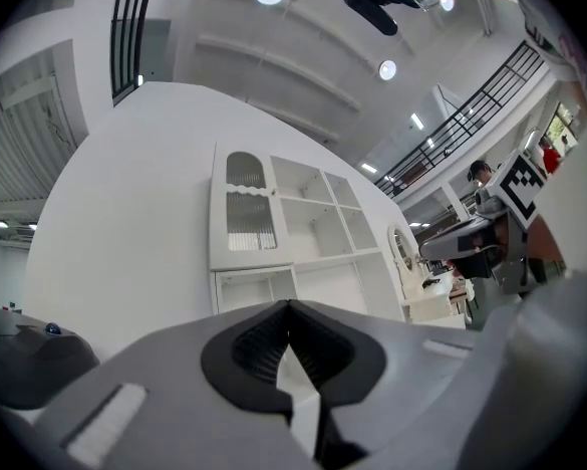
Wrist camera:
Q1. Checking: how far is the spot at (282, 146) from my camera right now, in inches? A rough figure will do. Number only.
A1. 56

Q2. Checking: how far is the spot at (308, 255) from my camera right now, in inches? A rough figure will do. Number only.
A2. 37

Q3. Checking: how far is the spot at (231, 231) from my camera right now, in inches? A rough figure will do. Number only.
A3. 20

